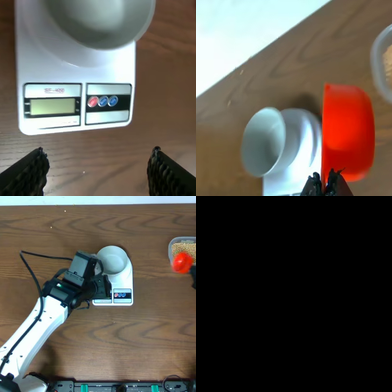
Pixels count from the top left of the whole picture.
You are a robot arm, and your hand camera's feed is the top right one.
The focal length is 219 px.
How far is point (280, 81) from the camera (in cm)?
52.9
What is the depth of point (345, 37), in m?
0.437
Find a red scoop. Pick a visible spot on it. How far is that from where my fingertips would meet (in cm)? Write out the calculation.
Where the fingertips would meet: at (318, 195), depth ≈ 9.5 cm
Red scoop: at (349, 132), depth ≈ 11.1 cm
Forward = object depth - fingertip depth = 11.1 - 9.5 = 1.6 cm
Right of the fingertips ≈ 1.5 cm
Down from the fingertips ≈ -2.6 cm
Distance = sqrt(forward^2 + right^2 + down^2) = sqrt(1.6^2 + 1.5^2 + (-2.6)^2) = 3.4 cm
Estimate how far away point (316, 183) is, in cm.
8.9
